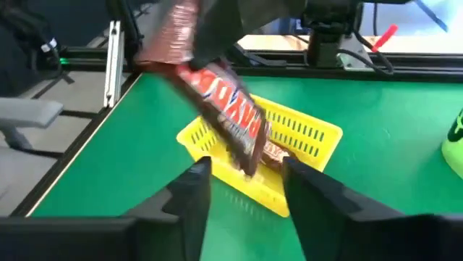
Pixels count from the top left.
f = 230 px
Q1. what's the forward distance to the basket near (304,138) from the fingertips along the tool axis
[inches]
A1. 6 inches

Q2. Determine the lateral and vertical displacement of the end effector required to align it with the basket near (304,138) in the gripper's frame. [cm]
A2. right: 8 centimeters / down: 5 centimeters

